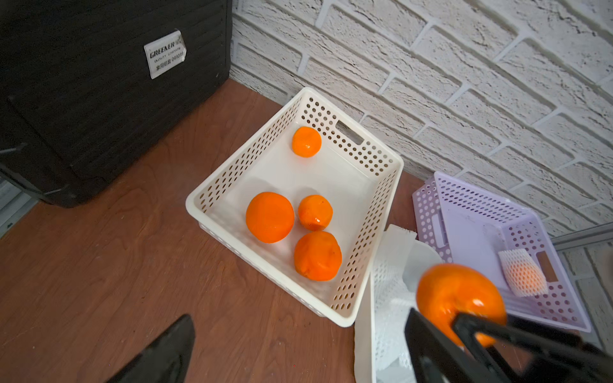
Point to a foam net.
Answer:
(522, 277)

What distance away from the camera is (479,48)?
14.67 inches

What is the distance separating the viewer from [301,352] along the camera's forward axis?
0.309 metres

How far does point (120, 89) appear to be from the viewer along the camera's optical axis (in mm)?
245

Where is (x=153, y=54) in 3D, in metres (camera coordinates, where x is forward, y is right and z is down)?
(0.262, -0.180, -0.164)

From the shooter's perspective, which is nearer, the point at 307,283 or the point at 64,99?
the point at 64,99

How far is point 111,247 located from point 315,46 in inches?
18.87

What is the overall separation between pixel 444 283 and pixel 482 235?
1.587 feet

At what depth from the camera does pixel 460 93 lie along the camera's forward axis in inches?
16.96

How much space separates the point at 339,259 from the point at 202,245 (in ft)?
0.678

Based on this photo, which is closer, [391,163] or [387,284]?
[387,284]

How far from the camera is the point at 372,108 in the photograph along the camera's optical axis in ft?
1.648

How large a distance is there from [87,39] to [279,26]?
336 mm

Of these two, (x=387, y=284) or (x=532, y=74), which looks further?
(x=532, y=74)

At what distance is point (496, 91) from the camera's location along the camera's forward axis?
0.411 meters

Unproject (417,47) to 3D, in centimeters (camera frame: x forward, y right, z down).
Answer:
(39.5, 21.2, -25.9)

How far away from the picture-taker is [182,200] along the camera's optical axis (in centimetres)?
34.4

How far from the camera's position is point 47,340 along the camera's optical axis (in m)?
0.235
